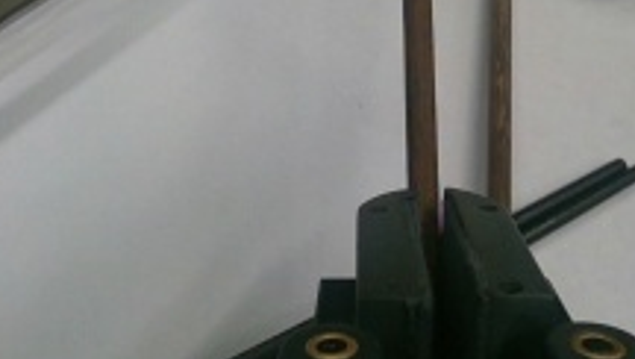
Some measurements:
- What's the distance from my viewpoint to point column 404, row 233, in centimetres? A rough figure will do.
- Its depth is about 9 centimetres.
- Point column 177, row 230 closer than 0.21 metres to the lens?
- Yes
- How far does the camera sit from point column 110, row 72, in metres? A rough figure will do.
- I'd estimate 0.19 metres.
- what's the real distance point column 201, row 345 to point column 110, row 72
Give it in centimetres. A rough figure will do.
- My estimate is 9 centimetres.
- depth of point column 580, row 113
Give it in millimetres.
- 190 millimetres from the camera.
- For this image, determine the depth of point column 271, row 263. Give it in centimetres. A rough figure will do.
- It's about 16 centimetres away.
